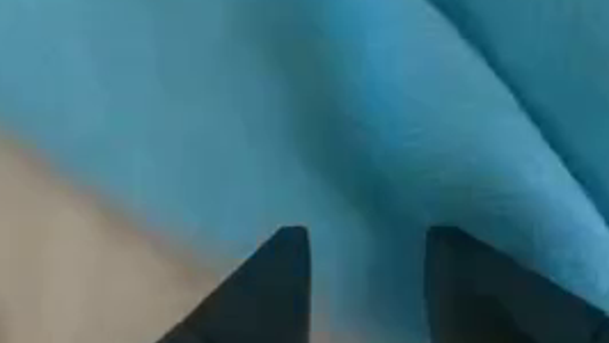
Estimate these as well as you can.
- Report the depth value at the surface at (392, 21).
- 14.5 cm
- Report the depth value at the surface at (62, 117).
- 14.2 cm
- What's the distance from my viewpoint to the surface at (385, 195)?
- 14.1 cm
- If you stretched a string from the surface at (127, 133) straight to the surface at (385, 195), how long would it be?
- 5.1 cm
